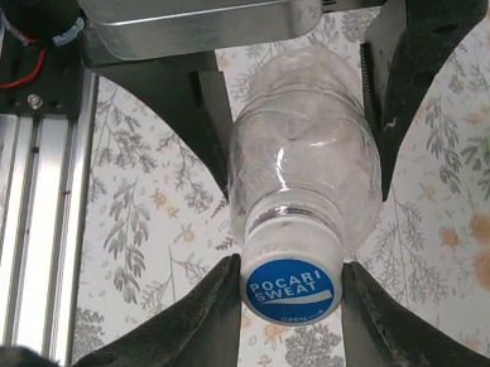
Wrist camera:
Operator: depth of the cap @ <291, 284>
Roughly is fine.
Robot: 5 inches
